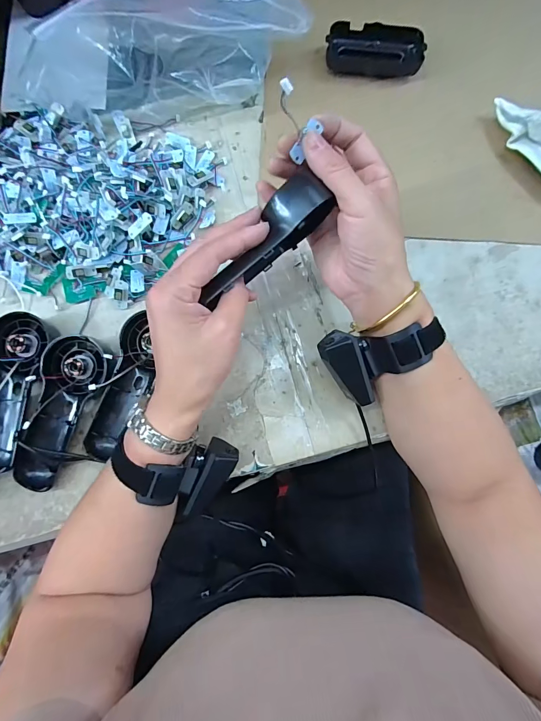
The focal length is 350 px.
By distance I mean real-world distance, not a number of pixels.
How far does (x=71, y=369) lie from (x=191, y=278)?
173mm

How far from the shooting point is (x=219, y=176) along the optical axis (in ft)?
1.30

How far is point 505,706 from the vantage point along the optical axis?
0.19 metres

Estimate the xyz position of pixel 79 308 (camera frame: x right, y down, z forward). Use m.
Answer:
(-0.204, -0.056, 0.372)

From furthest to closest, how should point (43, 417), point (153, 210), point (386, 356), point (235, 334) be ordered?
1. point (153, 210)
2. point (43, 417)
3. point (386, 356)
4. point (235, 334)

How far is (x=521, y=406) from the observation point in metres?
0.65

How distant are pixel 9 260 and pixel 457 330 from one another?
484 mm

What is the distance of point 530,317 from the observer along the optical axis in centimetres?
37.7

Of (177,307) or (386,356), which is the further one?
(386,356)

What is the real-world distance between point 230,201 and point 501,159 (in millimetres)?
316

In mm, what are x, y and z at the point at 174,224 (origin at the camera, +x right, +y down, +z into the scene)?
(-105, -147, 377)

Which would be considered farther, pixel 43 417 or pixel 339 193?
pixel 43 417

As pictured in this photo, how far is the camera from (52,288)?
372 millimetres

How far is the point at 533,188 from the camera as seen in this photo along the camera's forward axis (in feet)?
1.30

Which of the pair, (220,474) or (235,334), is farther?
(220,474)

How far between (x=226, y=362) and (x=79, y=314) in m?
0.21

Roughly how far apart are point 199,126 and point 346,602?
0.51 m

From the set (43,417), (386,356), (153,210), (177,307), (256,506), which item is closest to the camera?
(177,307)

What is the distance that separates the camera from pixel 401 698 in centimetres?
19.2

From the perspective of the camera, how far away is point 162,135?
40.2 centimetres

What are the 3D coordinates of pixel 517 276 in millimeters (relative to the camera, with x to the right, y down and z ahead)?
(274, -93, 385)

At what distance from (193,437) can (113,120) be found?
0.38 meters

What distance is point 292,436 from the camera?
354 mm
